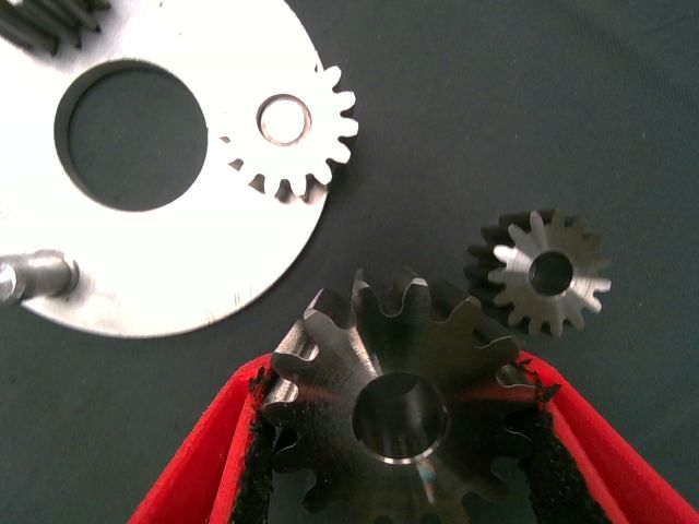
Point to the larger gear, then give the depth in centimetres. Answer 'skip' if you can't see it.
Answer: (401, 399), 8.6 centimetres
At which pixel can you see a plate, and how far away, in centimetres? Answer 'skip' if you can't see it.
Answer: (164, 262), 14.4 centimetres
